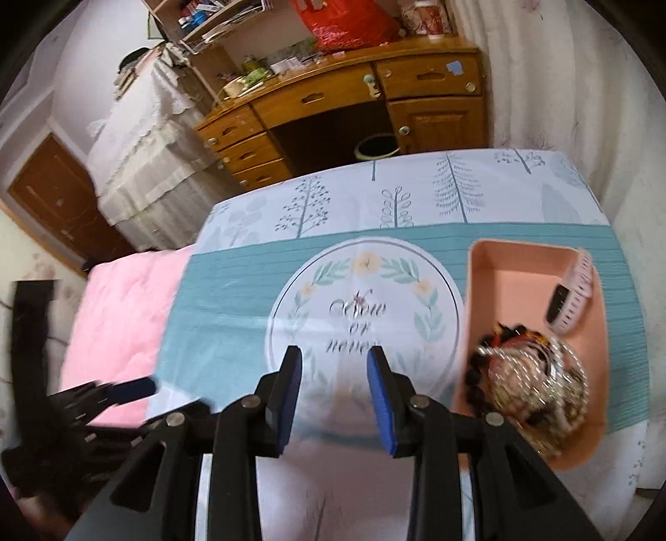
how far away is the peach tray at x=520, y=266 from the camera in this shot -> About 7.5 inches.
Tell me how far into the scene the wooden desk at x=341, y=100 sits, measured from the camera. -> Around 28.0 inches.
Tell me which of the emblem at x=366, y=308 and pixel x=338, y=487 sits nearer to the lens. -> Pixel x=338, y=487 is nearer the lens.
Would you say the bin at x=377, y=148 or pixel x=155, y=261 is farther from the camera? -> The bin at x=377, y=148 is further away.
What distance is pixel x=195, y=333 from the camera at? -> I'd estimate 12.8 inches.
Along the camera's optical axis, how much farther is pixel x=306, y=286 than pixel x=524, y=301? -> That's about 4.0 inches.
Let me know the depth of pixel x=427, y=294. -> That's 9.0 inches.
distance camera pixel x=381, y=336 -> Roughly 9.0 inches.
